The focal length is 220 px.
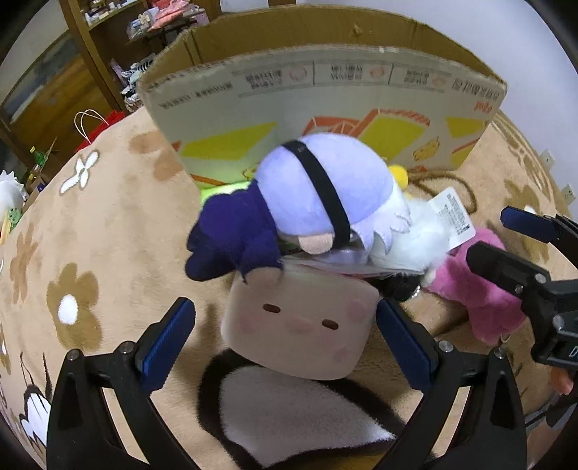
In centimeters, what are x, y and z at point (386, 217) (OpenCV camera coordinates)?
(4.0, -0.8, 8.2)

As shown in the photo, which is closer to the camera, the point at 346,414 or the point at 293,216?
the point at 293,216

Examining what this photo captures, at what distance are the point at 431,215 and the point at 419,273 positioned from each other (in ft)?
0.11

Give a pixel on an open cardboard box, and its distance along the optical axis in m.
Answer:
(325, 105), 0.099 m

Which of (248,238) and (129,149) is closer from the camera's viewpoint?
(248,238)

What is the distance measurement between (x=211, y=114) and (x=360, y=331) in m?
0.12

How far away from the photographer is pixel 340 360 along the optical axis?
87 mm

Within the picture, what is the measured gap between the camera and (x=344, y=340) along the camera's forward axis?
0.289 ft

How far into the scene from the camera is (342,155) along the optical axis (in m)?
0.08

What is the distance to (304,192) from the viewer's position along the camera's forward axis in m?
0.08

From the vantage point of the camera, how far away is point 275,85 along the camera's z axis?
84 mm

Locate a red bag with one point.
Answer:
[105,124]

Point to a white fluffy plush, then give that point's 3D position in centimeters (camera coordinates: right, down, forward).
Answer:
(415, 235), at (6.7, 0.0, 10.2)

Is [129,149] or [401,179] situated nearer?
[401,179]

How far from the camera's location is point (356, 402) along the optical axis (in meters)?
0.11

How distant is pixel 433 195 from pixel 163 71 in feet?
0.72

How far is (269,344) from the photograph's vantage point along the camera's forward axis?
8.9 centimetres

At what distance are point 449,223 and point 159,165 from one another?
0.26 m

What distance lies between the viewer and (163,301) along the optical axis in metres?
0.14

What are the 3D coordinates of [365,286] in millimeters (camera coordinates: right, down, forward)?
(38, 24, 99)
